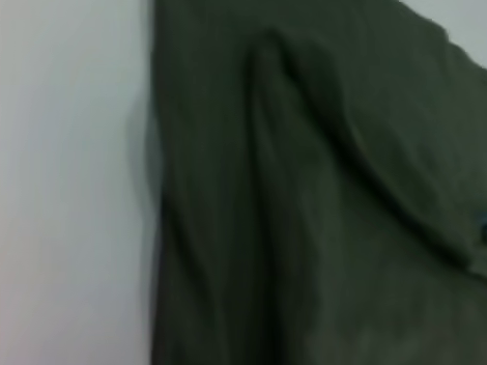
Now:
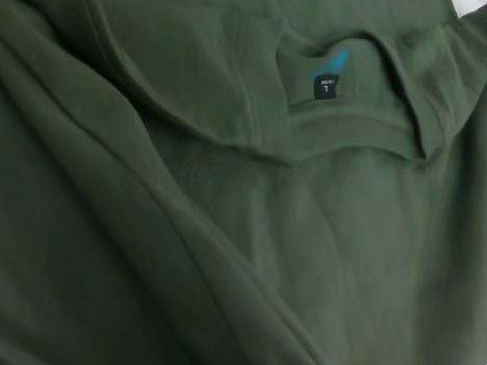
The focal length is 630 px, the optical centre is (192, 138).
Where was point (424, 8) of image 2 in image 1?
out of view
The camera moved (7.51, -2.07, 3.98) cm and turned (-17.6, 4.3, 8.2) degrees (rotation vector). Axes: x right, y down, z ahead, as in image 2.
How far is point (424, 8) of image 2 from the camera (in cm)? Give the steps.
In image 1: out of view, so can't triangulate
Depth by eye ≈ 50.2 cm
